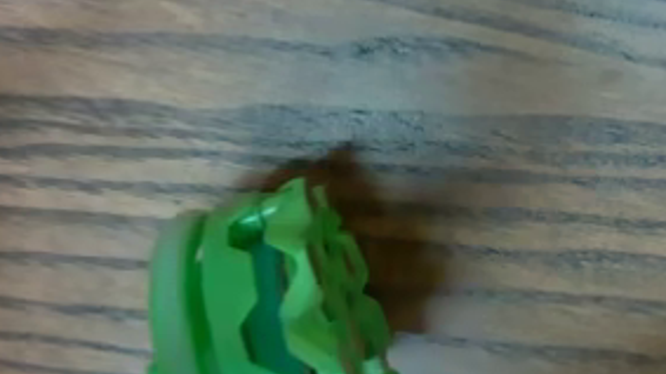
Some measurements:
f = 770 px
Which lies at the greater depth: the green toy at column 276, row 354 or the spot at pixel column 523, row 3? The spot at pixel column 523, row 3
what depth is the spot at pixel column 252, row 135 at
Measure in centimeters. Approx. 14.9 centimeters
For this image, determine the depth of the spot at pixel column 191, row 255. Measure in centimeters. Approx. 11.5 centimeters
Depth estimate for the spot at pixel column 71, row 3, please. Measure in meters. Approx. 0.151 meters
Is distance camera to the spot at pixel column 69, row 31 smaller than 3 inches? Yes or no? No
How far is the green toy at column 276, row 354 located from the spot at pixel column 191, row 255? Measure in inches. Approx. 0.8 inches
